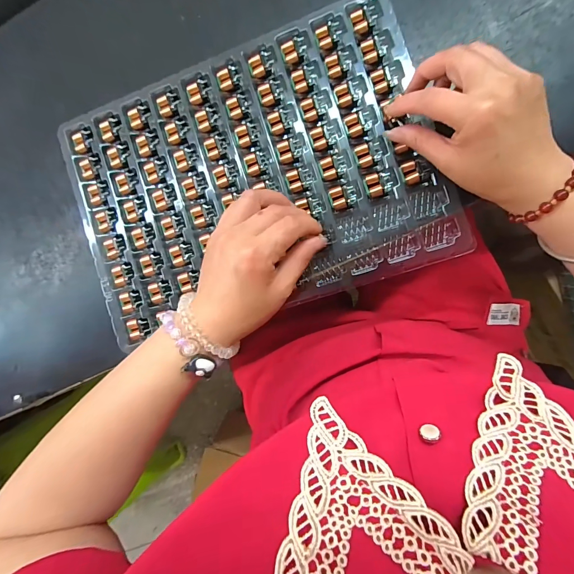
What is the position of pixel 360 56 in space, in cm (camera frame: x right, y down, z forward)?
(6.4, -20.0, 25.9)

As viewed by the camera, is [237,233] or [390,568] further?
[237,233]

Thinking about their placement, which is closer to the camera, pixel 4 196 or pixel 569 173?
pixel 569 173

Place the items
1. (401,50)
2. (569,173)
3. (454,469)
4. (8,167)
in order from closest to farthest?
(454,469) → (569,173) → (401,50) → (8,167)

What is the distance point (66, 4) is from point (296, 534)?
50.5 centimetres

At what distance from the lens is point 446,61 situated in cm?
20.2

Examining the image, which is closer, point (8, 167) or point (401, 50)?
point (401, 50)

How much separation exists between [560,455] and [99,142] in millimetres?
426

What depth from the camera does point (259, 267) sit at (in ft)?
0.69

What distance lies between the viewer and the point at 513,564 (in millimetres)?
143

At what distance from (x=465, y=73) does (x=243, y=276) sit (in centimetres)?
20.1

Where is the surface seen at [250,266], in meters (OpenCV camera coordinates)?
(-0.023, -0.015, 0.210)

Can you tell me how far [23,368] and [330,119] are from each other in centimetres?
41.2

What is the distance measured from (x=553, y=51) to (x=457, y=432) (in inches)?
12.38

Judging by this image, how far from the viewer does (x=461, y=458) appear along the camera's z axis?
0.18 m

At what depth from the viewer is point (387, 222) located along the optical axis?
0.28m

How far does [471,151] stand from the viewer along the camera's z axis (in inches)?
8.12

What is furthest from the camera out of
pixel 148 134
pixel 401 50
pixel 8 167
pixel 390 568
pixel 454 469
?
pixel 8 167

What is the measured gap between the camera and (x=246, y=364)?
0.44 metres

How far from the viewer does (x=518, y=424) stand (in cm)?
17.9

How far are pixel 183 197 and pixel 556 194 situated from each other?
0.984ft

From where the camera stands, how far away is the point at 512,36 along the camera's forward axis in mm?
249

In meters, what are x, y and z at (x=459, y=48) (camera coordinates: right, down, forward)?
(0.115, -0.159, 0.196)
